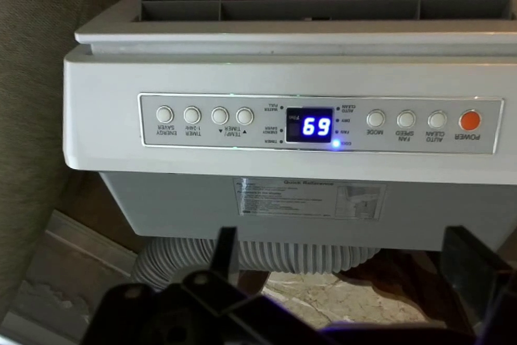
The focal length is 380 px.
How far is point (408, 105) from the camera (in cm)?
32.4
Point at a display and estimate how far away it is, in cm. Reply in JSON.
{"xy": [308, 120], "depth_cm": 33.7}
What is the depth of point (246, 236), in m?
0.457
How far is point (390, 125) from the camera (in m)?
0.330
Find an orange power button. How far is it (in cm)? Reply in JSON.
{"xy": [470, 119], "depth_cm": 32.2}
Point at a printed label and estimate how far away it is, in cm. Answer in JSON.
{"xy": [269, 197], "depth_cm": 40.3}
